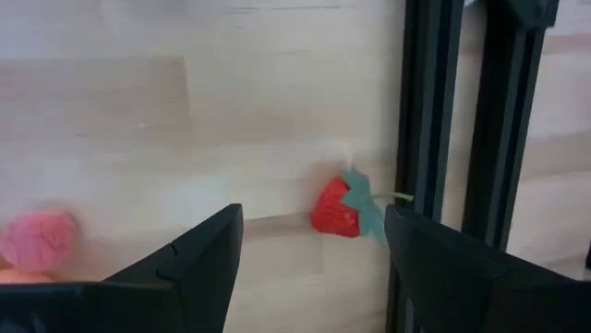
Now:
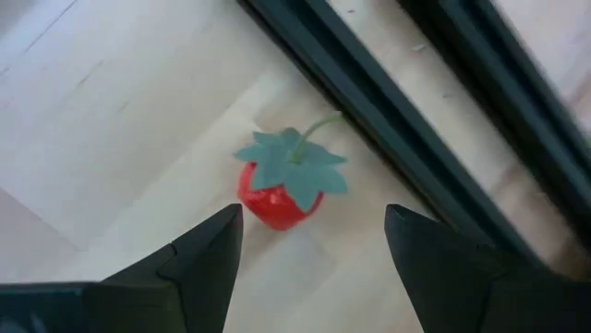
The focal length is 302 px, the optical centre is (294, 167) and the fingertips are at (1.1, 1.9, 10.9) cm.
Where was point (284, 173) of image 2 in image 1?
[360, 206]
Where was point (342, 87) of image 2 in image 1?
[419, 178]
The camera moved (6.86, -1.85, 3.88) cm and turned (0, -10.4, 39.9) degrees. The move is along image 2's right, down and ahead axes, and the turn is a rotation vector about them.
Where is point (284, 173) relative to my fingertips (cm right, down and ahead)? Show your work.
Match in image 1: (360, 206)
Lens distortion: small
With the camera's turn undone = (360, 206) rotated by (0, 10.4, -39.9) degrees = (427, 135)
Parallax in x = 427 - 284 = 143 px
Pixels from centre = 427 - 294 = 133 px
Depth = (focal length * move right - pixels from centre * move ahead) / parallax = (302 * 6.86 - 133 * 3.88) / 143 = (2071.72 - 516.04) / 143 = 1555.68 / 143 = 10.9 cm
Right of the camera = (x - centre x) * depth / focal length = (284 - 294) * 10.9 / 302 = -0.4 cm
Down from the camera = (y - centre y) * depth / focal length = (173 - 167) * 10.9 / 302 = 0.2 cm
Offset = (right, down, depth) - fingertips = (-0.4, 0.2, 10.9) - (1.1, 1.9, 10.9) = (-1.5, -1.7, 0.0) cm
Between the fingers? maybe
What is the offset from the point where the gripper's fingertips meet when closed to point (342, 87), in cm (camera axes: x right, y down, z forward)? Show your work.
Match in image 1: (419, 178)
Lens distortion: small
With the camera's turn undone = (419, 178) rotated by (0, 10.4, -39.9) degrees = (460, 69)
Parallax in x = 460 - 342 = 118 px
Pixels from centre = 460 - 294 = 166 px
Depth = (focal length * move right - pixels from centre * move ahead) / parallax = (302 * 6.86 - 166 * 3.88) / 118 = (2071.72 - 644.08) / 118 = 1427.64 / 118 = 12.1 cm
Right of the camera = (x - centre x) * depth / focal length = (342 - 294) * 12.1 / 302 = 1.9 cm
Down from the camera = (y - centre y) * depth / focal length = (87 - 167) * 12.1 / 302 = -3.2 cm
Offset = (right, down, depth) - fingertips = (1.9, -3.2, 12.1) - (1.1, 1.9, 10.9) = (0.8, -5.1, 1.2) cm
Between the fingers? no
